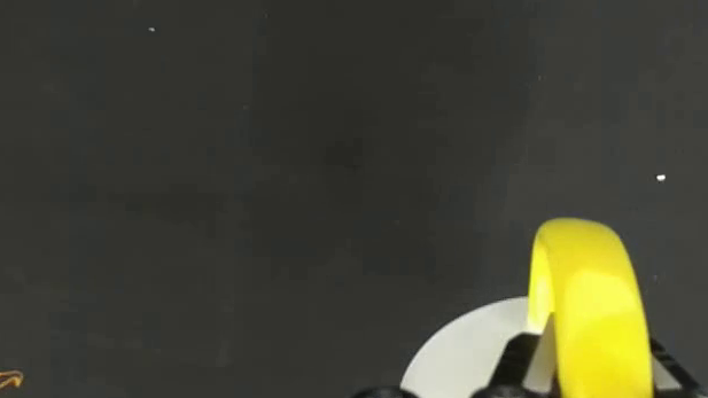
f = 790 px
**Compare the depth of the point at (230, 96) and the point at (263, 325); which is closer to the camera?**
Pretty sure it's the point at (230, 96).

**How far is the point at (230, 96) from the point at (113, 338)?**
Roughly 0.123 m in a straight line.

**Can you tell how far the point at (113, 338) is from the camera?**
I'd say 0.334 m.

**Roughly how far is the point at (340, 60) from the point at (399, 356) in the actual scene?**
0.125 m

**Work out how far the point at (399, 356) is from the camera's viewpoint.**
Looks like 0.320 m.

